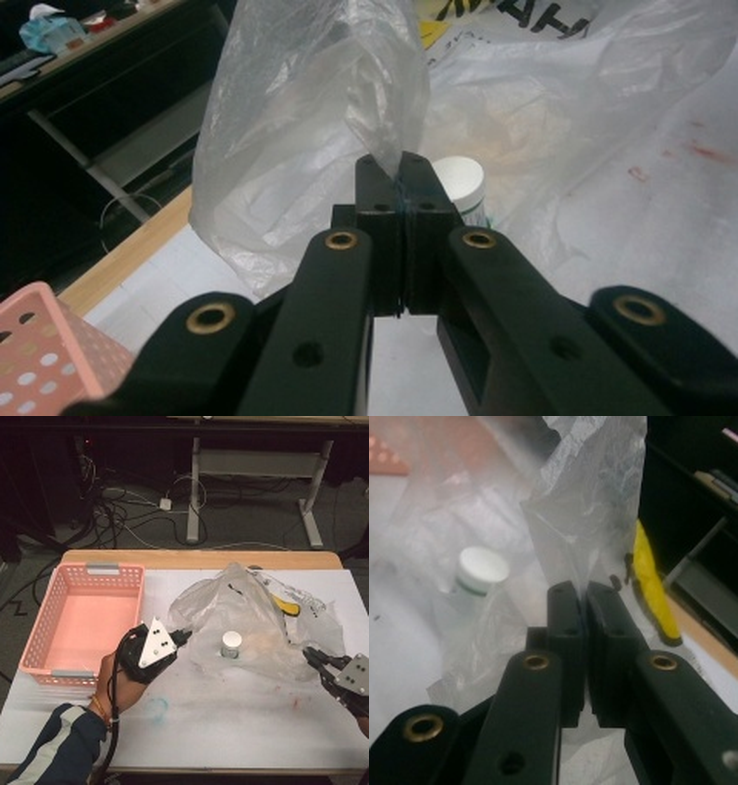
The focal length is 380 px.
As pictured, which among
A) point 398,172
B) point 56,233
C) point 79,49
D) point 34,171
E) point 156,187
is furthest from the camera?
point 156,187

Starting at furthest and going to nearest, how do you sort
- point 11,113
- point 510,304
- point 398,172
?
point 11,113 → point 398,172 → point 510,304

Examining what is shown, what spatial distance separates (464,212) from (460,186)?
0.016 metres

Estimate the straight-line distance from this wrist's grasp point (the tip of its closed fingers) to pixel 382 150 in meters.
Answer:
0.019

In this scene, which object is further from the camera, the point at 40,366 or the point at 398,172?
the point at 40,366

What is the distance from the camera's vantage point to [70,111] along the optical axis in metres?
1.268

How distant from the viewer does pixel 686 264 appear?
0.681 feet

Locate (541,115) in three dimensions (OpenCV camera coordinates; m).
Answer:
(0.144, -0.079, 0.315)

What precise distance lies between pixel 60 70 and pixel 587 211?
1.073 m

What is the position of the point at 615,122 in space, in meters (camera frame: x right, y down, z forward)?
(0.192, -0.068, 0.293)

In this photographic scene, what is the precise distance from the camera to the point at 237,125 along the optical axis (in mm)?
160

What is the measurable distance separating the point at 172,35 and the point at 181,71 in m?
0.138

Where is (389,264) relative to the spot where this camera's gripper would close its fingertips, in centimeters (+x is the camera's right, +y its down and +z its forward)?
(0.0, 1.8, -1.7)

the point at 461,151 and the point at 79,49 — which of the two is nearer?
the point at 461,151

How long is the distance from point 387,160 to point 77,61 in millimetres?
1044

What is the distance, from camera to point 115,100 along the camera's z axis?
4.476 ft

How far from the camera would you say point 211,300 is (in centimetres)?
6.4

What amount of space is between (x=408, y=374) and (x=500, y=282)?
16.6 centimetres

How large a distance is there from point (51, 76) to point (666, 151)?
1097 millimetres

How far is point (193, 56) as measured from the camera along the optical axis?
1524 millimetres

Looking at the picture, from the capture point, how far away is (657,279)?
207 millimetres

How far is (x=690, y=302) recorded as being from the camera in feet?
0.638

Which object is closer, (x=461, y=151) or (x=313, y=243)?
(x=313, y=243)

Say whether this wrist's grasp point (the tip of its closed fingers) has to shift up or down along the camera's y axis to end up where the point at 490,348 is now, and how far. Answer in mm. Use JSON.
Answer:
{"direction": "down", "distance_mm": 27}

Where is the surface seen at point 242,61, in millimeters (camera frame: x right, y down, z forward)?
(-53, -62, 156)

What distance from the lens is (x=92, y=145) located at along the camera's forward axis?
4.423 feet

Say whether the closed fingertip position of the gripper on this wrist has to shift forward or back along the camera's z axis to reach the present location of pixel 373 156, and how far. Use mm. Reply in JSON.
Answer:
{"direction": "forward", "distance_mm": 23}
